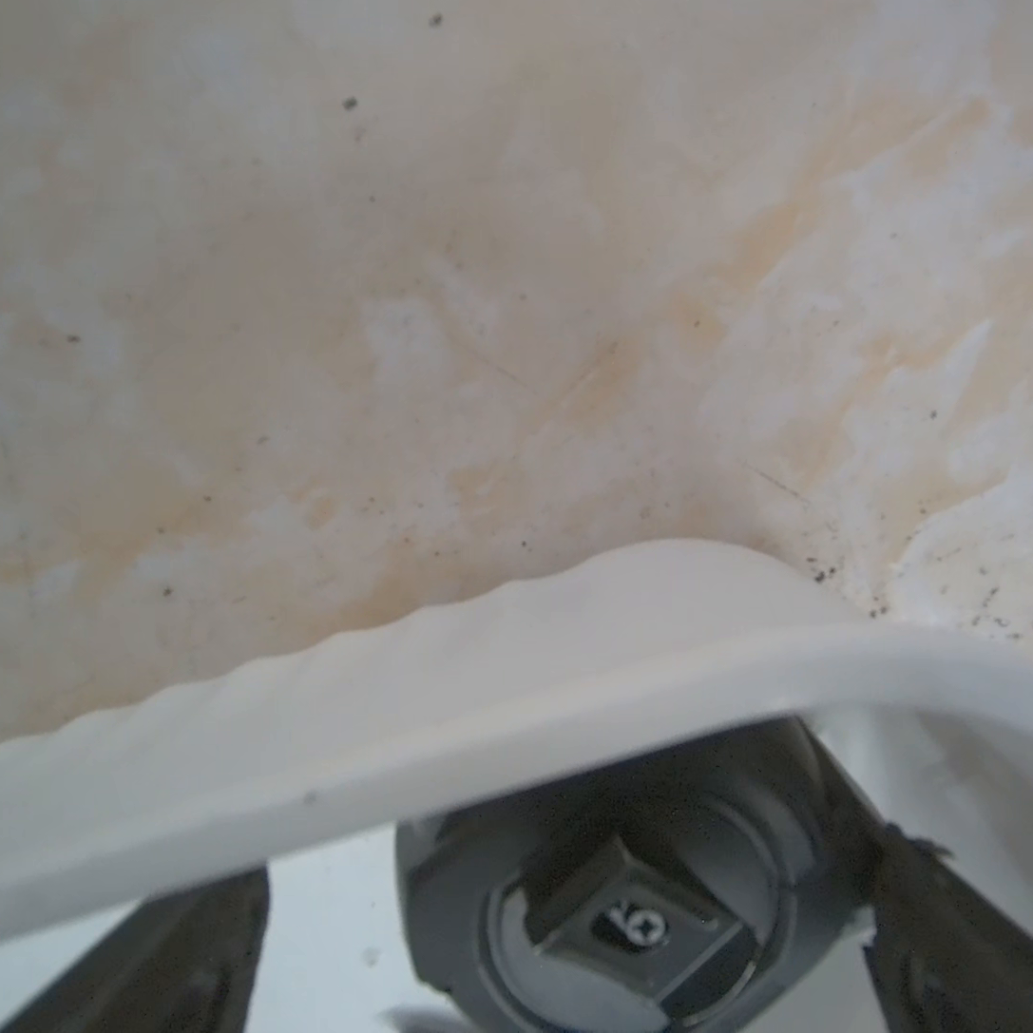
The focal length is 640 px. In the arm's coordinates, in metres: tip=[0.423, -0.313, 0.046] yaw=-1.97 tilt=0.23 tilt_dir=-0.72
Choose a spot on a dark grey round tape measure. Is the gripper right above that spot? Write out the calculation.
Dark grey round tape measure: pixel (634, 891)
Going straight down, the gripper lands at: (542, 859)
Offset right in the picture ≈ 0.011 m
Offset up in the picture ≈ 0.006 m, ignoring height (the point only appears below the landing spot because of the viewpoint)
Picture right, in the arm's axes = (cos(yaw), sin(yaw)) = (cos(-1.97), sin(-1.97)) = (-0.389, -0.921)
Picture up, in the arm's axes = (-sin(yaw), cos(yaw)) = (0.921, -0.389)
Move = offset right × picture right + offset up × picture up = 0.011 × (-0.389, -0.921) + 0.006 × (0.921, -0.389) = (0.001, -0.012) m
Target = tip + move = (0.423, -0.313) + (0.001, -0.012) = (0.424, -0.325) m
Distance to move = √(0.001² + (-0.012)²) = 0.012 m
Lined up (within 0.02 m)? 0.012 < 0.02, so yes
